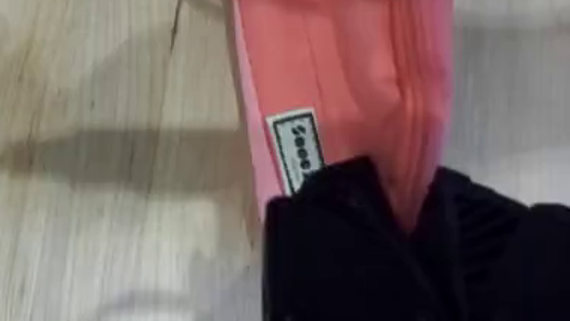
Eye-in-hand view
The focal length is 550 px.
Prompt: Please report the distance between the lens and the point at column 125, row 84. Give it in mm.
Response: ~261 millimetres

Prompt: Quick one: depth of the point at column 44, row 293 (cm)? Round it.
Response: ~25 centimetres

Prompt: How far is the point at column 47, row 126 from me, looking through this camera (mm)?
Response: ~254 millimetres

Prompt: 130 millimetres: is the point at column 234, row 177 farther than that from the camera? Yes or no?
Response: yes

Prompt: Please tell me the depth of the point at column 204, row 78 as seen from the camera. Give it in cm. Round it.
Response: ~27 centimetres

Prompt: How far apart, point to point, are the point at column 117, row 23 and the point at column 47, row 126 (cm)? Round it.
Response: ~6 centimetres

